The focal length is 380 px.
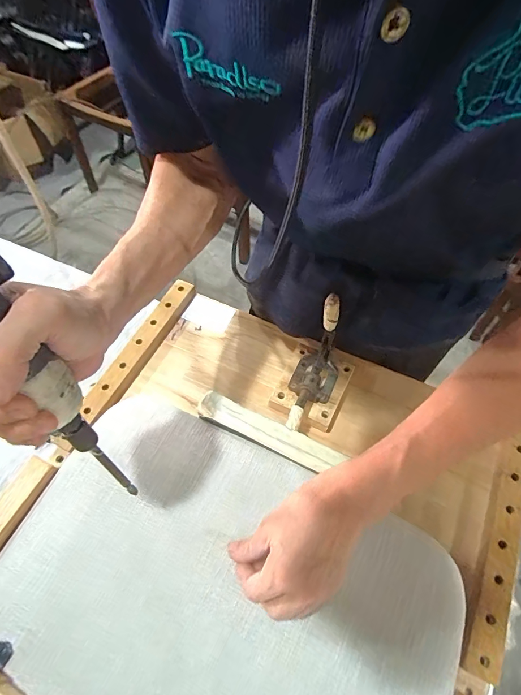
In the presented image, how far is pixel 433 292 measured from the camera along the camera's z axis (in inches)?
16.56

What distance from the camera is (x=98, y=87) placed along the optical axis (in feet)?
5.51

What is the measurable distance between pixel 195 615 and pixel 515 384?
13.15 inches

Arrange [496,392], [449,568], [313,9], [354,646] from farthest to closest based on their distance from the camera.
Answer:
[449,568], [354,646], [496,392], [313,9]

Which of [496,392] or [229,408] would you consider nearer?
[496,392]

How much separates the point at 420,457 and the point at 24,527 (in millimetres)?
400

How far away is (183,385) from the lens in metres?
0.53

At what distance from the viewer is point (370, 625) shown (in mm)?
335

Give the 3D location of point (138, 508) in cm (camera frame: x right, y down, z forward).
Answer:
(-12.7, 16.9, 39.2)

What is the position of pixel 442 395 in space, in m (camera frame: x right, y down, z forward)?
(0.148, 0.039, 0.312)

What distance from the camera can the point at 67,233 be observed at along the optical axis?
1.73 meters

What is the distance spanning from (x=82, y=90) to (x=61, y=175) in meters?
0.41

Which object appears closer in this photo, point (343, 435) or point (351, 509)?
point (351, 509)

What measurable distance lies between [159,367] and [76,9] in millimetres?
1868

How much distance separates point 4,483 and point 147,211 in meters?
0.41

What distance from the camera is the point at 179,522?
1.252ft

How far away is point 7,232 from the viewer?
1.72 metres

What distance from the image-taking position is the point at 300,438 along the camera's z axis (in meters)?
0.43

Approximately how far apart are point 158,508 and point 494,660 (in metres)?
0.36

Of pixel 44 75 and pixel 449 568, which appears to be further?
pixel 44 75

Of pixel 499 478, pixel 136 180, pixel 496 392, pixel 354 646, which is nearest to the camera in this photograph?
pixel 496 392

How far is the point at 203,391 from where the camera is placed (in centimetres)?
52.9

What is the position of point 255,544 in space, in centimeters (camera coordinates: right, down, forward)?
(-0.4, 17.9, 33.9)
